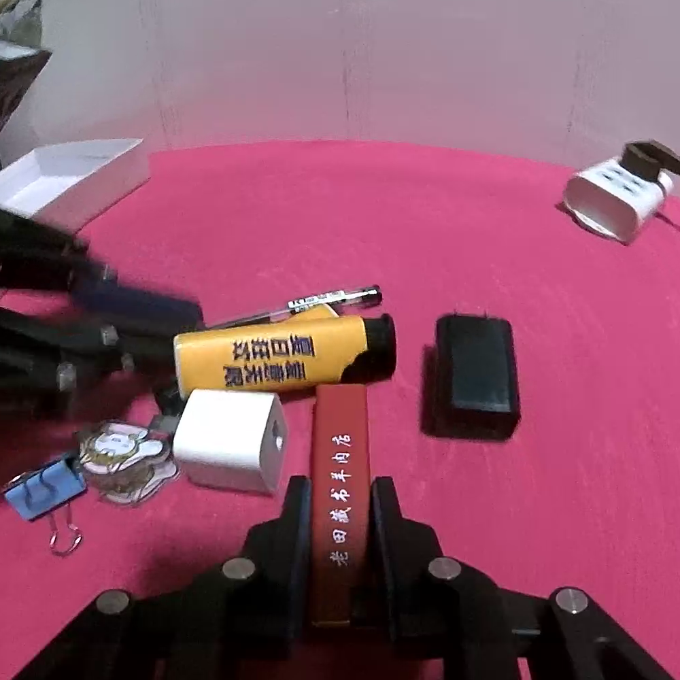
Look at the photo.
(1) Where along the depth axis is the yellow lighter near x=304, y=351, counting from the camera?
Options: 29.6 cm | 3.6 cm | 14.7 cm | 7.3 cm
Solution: 14.7 cm
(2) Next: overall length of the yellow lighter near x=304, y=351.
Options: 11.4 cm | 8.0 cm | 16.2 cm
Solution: 8.0 cm
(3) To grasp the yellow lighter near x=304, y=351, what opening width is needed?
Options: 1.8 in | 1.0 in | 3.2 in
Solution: 1.0 in
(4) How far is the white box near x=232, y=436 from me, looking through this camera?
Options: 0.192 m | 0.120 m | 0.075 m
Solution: 0.120 m
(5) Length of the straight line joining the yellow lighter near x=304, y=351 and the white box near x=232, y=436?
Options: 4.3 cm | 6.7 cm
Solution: 4.3 cm
